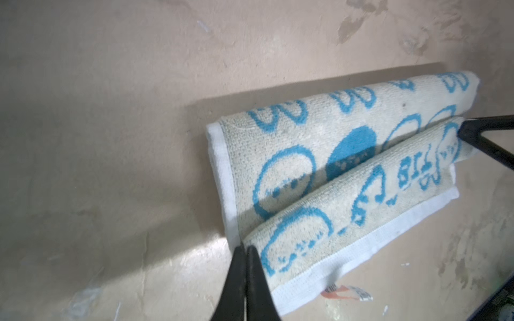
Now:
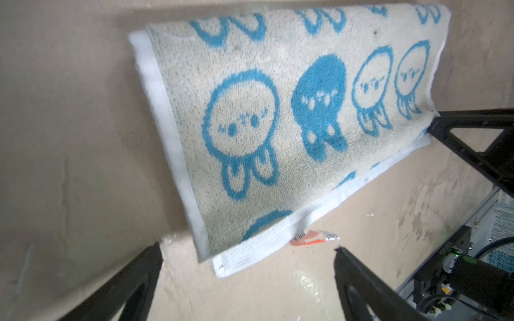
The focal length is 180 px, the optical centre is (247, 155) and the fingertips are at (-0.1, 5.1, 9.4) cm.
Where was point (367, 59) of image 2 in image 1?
[396, 126]
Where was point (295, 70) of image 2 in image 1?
[331, 142]
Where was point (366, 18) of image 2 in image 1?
[395, 94]
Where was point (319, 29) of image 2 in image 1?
[352, 108]
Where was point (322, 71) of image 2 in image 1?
[355, 140]
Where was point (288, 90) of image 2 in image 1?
[325, 157]
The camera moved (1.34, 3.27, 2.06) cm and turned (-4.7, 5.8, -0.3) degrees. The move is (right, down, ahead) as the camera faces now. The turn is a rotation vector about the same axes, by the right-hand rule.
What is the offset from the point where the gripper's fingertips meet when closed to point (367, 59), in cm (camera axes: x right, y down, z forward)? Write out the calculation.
Match in image 1: (396, 126)
Lens distortion: small, but non-square pixels can throw off triangulation
Estimated depth ~ 12.8 cm
Right of the camera ~ 8.6 cm
Down from the camera ~ -6.4 cm
From the fingertips = (right, down, depth) - fingertips = (8.6, -6.4, 12.8) - (-0.1, 5.1, 9.4) = (8.7, -11.5, 3.4) cm
Between the fingers? no
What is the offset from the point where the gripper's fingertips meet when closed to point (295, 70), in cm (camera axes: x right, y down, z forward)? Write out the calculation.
Match in image 1: (331, 142)
Lens distortion: small
Corrected for the turn = (331, 142) rotated by (4.7, -5.8, 0.3) degrees = (310, 128)
Disparity in y = 128 - 70 = 58 px
Pixels from centre = 128 - 155 = -27 px
Depth = (focal length * move down - pixels from centre * move ahead) / disparity = (180 * 3.27 - (-27) * 2.06) / 58 = (588.6 - (-55.62)) / 58 = 644.22 / 58 = 11.1 cm
Right of the camera ~ 3.0 cm
Down from the camera ~ -4.9 cm
From the fingertips = (right, down, depth) - fingertips = (3.0, -4.9, 11.1) - (-0.1, 5.1, 9.4) = (3.1, -10.0, 1.7) cm
Between the fingers? no
